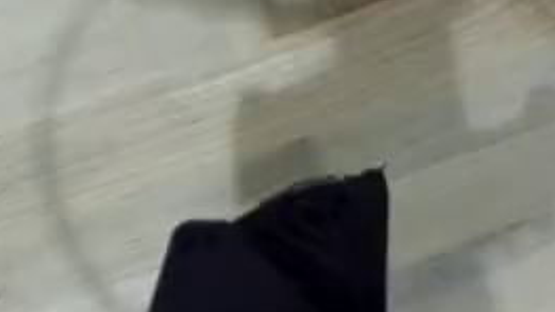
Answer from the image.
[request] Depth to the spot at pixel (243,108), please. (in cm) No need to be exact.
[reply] 40
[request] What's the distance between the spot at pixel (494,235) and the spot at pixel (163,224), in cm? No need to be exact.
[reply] 18
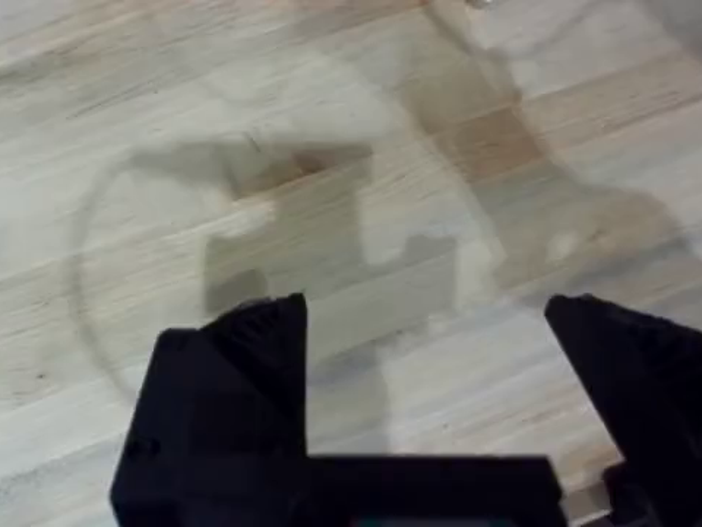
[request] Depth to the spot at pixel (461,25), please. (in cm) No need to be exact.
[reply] 41
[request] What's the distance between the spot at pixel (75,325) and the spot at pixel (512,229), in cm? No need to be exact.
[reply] 34
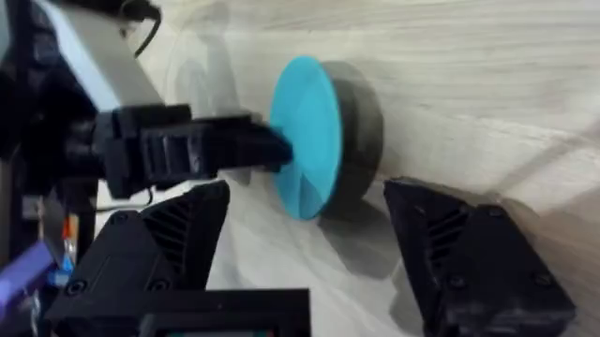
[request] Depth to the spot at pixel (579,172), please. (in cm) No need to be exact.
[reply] 15
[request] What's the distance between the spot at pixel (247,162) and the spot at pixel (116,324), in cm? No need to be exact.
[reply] 15
